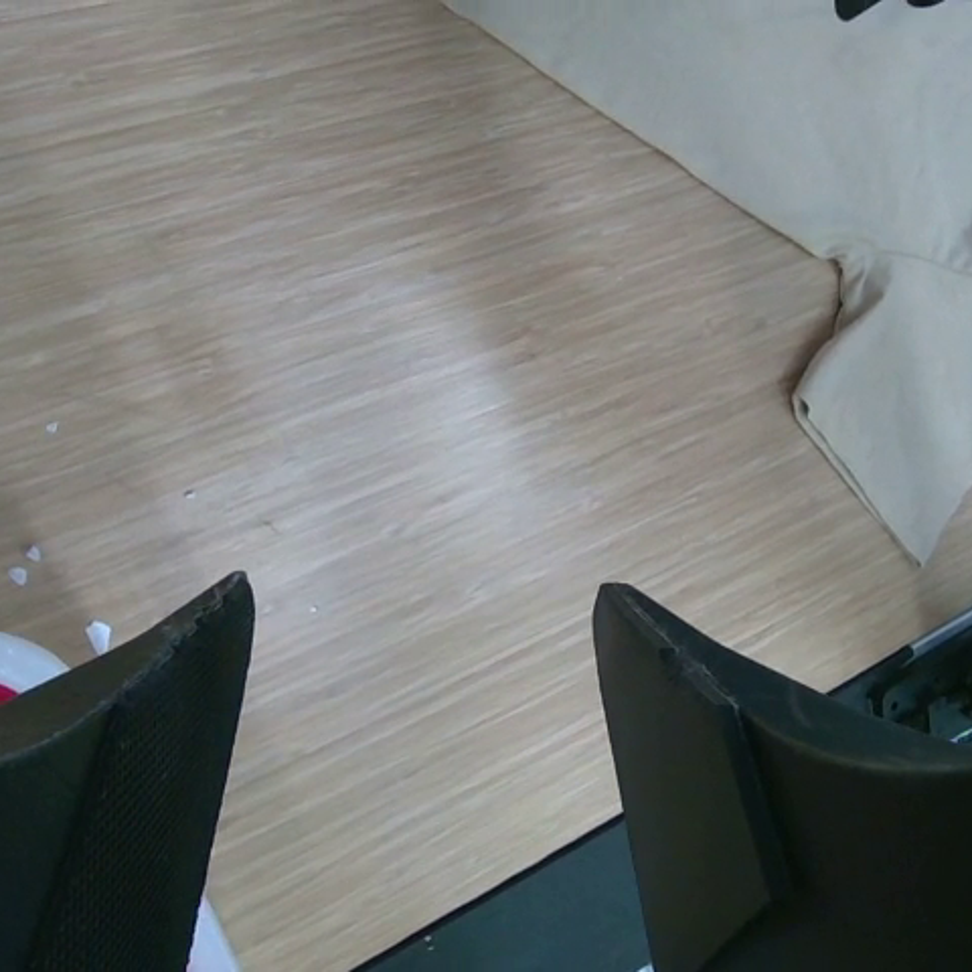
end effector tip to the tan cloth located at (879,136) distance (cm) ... 43.8
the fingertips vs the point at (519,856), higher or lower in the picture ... higher
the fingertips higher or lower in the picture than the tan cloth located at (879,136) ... lower
